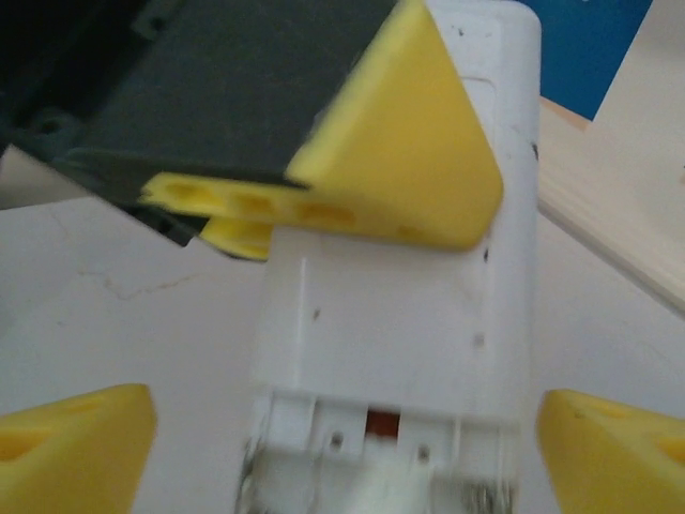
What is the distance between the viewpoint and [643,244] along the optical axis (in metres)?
0.512

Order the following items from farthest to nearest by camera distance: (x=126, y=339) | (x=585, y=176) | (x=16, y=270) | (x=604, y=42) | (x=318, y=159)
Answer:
(x=585, y=176), (x=604, y=42), (x=16, y=270), (x=126, y=339), (x=318, y=159)

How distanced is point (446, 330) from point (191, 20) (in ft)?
0.222

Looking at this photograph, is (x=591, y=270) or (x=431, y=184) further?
(x=591, y=270)

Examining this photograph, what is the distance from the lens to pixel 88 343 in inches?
14.84

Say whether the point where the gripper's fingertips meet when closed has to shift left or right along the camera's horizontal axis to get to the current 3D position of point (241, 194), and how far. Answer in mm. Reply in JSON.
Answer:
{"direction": "left", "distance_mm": 17}

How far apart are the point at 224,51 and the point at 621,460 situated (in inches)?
3.58

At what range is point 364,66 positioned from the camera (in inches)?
2.38

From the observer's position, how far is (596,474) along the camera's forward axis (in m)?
0.074

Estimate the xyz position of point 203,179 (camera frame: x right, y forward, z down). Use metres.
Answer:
(-0.020, 0.062, -0.012)

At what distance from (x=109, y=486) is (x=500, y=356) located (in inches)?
3.00

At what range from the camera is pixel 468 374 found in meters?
0.073

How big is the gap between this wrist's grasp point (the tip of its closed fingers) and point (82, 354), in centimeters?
36.0

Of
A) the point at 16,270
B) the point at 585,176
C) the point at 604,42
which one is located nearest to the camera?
the point at 16,270

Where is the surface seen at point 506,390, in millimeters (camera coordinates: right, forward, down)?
(29, 73, 23)

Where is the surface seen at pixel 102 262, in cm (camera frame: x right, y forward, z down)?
(-25.9, 45.4, 0.6)

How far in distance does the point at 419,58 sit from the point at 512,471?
0.070 m

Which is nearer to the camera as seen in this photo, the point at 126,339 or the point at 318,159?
the point at 318,159

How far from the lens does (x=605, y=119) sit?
1.720 feet

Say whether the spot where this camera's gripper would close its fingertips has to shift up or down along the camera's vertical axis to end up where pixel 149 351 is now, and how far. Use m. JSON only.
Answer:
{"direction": "down", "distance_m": 0.051}

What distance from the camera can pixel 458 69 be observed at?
0.086m

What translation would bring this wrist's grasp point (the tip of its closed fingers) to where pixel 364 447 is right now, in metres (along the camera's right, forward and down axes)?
(0.003, -0.020, 0.000)

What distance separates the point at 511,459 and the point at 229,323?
0.362m

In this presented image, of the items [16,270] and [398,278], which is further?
[16,270]

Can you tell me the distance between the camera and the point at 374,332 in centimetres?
7.5

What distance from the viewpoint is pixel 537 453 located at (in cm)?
33.3

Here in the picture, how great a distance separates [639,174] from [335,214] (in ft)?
1.867
